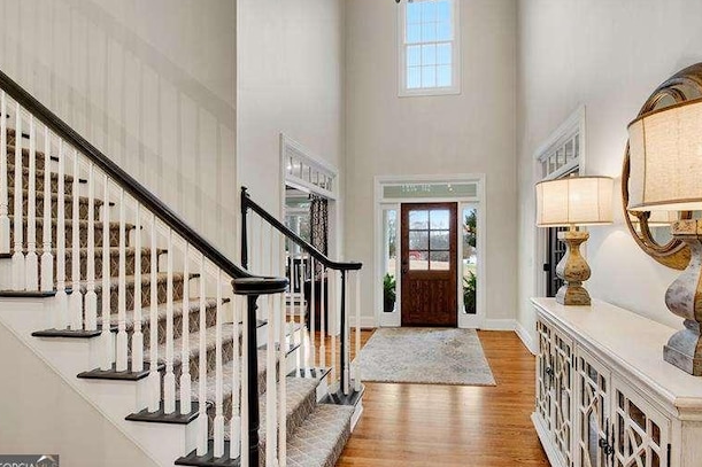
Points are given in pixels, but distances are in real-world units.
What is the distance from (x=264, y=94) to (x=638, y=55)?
275 centimetres

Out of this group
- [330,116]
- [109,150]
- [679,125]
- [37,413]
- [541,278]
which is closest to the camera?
[679,125]

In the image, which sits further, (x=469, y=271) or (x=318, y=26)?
(x=469, y=271)

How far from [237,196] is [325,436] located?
5.89ft

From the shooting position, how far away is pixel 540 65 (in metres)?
4.94

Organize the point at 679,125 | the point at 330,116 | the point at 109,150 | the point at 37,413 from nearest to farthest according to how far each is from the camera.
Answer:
the point at 679,125 → the point at 37,413 → the point at 109,150 → the point at 330,116

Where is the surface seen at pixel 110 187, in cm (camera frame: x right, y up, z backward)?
(-181, 35, -336)

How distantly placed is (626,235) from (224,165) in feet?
8.90

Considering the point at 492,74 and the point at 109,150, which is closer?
the point at 109,150

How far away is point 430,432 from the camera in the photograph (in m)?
3.14

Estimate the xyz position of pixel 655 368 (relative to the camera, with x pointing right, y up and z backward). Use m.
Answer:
(0.92, -0.41, -1.33)

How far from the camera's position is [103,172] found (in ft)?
6.71

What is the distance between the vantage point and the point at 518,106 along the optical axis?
6.37m

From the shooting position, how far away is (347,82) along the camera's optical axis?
7106mm

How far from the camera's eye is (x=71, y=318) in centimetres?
208

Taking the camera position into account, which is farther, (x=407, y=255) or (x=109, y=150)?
(x=407, y=255)

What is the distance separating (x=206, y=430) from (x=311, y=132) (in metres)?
3.90

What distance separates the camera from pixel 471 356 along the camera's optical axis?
5.15 m

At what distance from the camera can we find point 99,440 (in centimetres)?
202

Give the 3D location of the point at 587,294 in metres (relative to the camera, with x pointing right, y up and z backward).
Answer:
(1.42, -0.36, -2.64)

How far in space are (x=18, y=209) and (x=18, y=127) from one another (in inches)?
17.2

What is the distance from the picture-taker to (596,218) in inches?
99.8

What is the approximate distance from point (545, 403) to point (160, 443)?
2.25 metres
